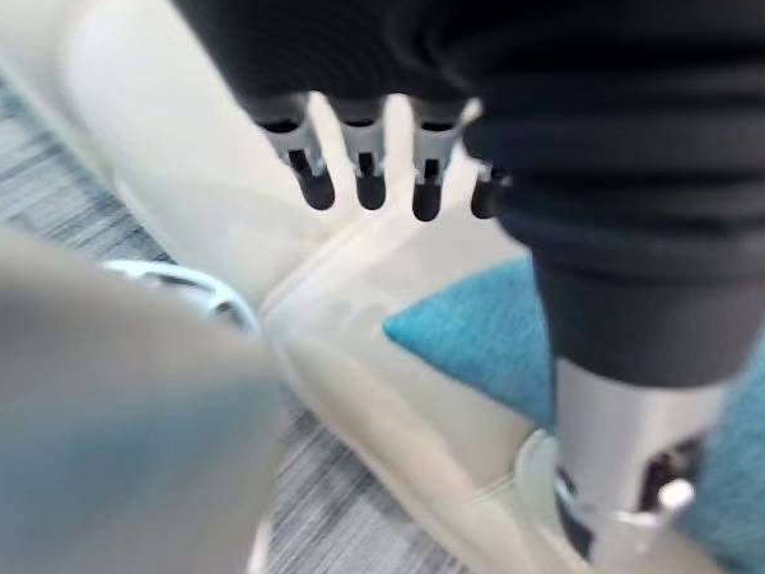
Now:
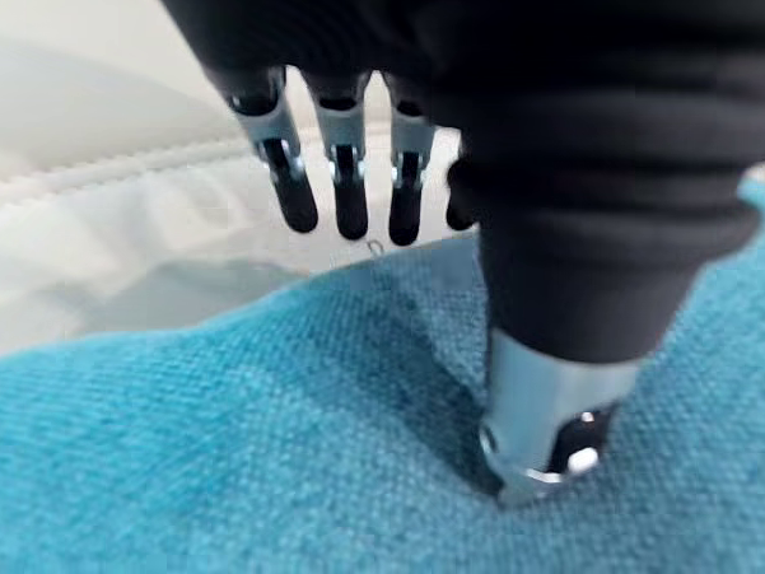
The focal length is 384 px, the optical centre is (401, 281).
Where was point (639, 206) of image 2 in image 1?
on the gripper
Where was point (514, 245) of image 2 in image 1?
on the gripper
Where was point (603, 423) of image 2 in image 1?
on the gripper
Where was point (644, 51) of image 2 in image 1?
on the gripper
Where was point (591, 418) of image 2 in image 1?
on the gripper
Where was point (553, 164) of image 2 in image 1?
on the gripper
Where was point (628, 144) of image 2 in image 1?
on the gripper
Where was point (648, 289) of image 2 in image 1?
on the gripper
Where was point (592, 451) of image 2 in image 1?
on the gripper
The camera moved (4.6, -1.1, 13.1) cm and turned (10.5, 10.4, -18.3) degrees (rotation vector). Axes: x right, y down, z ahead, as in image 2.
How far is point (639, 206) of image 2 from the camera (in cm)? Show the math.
Same point in image 1: it moves with the camera, so can't triangulate
Depth by eye ≈ 4.5 cm
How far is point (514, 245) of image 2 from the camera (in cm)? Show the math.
Same point in image 1: it moves with the camera, so can't triangulate
Depth by eye ≈ 5.4 cm
